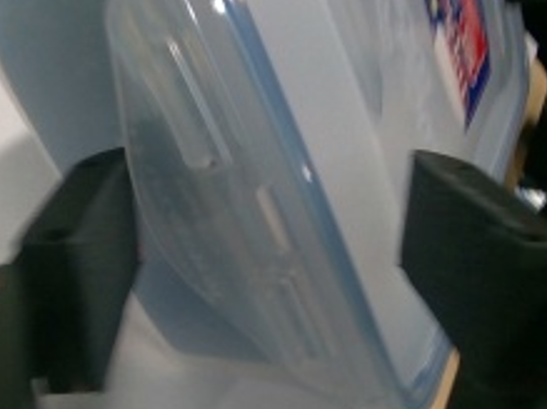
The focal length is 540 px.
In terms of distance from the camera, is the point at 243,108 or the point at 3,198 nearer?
the point at 243,108

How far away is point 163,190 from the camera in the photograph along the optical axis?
0.10 m

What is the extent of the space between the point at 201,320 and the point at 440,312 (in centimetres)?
5.6

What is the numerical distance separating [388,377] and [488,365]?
0.03 metres

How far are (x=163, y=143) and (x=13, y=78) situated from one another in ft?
0.12

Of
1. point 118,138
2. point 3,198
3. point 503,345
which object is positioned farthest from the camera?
point 3,198

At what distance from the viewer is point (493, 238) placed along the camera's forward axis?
8.3cm

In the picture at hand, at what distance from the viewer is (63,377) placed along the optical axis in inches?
3.00

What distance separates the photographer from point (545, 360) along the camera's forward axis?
82 mm

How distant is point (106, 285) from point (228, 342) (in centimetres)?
5.7

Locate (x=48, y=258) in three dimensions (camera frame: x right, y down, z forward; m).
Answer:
(-0.031, 0.007, 0.072)

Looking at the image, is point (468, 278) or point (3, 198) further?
point (3, 198)

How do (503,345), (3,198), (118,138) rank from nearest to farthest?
(503,345) < (118,138) < (3,198)

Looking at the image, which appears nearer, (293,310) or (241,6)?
(241,6)

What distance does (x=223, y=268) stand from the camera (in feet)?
0.35

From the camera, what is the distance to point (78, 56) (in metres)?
0.10

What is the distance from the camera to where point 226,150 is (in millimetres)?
91

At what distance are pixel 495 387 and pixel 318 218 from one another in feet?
0.13

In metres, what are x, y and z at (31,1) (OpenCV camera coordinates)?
(-0.043, -0.036, 0.093)

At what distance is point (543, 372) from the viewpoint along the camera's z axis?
8.3 centimetres

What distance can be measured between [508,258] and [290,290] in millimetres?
40

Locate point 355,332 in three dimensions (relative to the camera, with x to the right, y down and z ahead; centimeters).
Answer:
(1.6, 2.5, 10.5)

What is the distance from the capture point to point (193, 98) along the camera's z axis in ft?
0.29
